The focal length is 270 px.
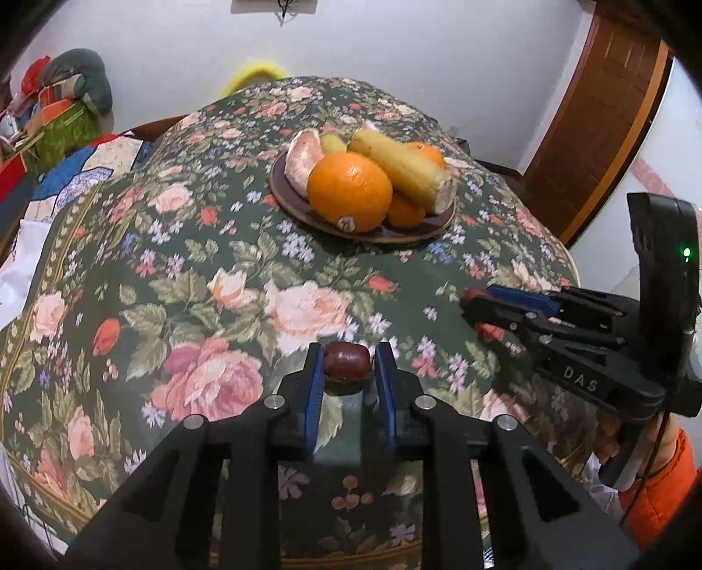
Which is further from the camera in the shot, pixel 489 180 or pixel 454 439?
pixel 489 180

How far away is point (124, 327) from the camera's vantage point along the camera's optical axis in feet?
0.391

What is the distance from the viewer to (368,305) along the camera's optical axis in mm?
176

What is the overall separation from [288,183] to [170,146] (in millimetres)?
366

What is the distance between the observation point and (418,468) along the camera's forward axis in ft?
0.362

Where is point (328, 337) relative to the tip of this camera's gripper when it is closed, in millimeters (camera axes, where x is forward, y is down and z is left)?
(25, -3, 13)

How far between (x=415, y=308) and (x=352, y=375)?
0.253 feet

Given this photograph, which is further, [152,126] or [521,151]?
[521,151]

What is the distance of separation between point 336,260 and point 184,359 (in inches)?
5.14

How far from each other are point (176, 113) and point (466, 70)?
5.646ft

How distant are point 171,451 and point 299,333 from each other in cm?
10.9

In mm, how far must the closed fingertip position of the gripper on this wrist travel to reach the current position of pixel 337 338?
27

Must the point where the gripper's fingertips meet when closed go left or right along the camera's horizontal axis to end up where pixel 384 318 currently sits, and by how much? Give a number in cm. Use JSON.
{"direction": "right", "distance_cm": 2.1}

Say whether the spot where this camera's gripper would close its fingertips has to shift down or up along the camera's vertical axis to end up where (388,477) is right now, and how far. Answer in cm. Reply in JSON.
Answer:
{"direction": "down", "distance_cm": 6.0}

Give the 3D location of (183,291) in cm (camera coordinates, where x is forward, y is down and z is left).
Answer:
(15.2, 0.6, 11.0)

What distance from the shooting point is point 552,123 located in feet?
4.664

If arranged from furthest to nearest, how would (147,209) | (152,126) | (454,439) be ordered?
(152,126), (147,209), (454,439)

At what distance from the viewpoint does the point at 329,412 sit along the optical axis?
0.127m

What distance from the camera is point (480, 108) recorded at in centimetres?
142.3

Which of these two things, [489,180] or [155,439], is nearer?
[155,439]

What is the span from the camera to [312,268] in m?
0.196

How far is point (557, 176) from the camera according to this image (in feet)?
5.015

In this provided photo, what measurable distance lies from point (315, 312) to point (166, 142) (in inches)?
21.57

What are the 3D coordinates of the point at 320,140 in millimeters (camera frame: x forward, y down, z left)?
(264, -155, 33)

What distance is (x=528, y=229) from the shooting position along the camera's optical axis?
0.323m

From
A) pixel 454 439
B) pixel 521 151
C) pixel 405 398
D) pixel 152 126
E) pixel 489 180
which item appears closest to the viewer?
pixel 454 439

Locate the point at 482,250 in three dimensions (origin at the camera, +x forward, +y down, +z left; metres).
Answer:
(0.238, -0.031, -0.127)
